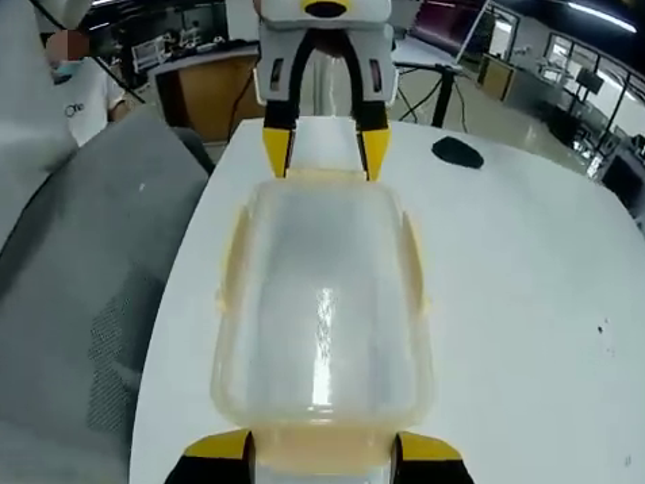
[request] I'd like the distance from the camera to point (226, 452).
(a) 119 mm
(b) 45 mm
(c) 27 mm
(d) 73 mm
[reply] (d)
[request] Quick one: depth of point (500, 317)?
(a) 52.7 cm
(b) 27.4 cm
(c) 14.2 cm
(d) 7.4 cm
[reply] (b)
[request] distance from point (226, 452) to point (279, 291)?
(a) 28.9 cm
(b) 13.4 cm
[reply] (b)
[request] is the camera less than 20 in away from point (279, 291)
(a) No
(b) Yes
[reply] (b)
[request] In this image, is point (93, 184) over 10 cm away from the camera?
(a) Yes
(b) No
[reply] (a)
